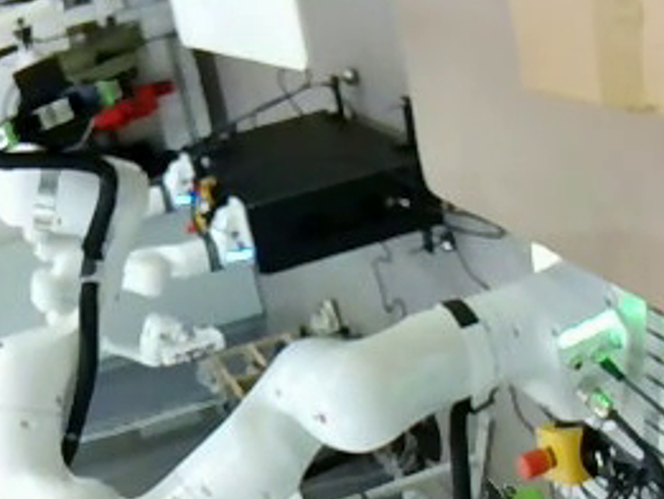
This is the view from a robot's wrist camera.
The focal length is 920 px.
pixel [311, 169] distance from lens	9.7 ft
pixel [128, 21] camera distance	19.4 ft
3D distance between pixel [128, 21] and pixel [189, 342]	12.1 ft
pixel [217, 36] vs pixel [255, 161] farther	pixel [255, 161]
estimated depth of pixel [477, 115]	3.1 ft
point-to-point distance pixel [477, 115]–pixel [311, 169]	6.6 ft
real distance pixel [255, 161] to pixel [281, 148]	0.5 ft
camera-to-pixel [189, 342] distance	9.3 ft
